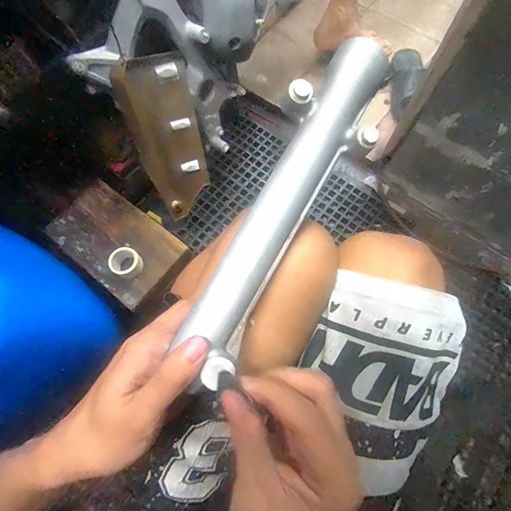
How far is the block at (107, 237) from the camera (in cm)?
63.6
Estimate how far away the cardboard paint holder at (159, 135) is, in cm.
63.9
